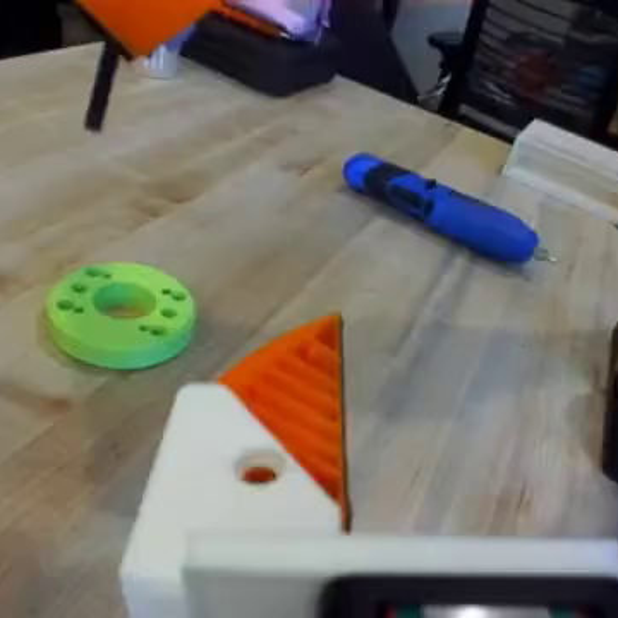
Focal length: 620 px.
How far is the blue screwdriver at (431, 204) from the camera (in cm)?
64.2
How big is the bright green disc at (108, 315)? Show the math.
Actual span: about 8.6 cm
Edges: (48, 315), (194, 315)
Apparent span = 194 - 48 = 146 px
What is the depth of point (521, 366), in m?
0.49
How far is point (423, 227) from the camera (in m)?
0.64
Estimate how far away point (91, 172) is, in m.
0.56
